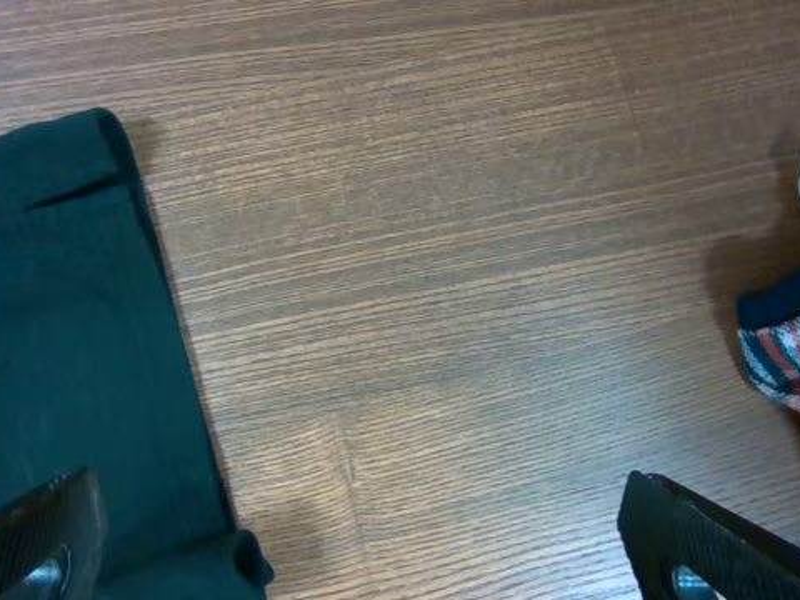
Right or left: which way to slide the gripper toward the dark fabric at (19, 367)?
Going by the photo, left.
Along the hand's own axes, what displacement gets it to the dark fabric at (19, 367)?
It's 5.9 in left, 1.9 in down and 4.7 in forward.
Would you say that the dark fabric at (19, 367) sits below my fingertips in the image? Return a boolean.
False.
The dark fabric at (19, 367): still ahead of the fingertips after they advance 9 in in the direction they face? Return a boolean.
False
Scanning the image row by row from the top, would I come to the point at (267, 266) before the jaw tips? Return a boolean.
True.
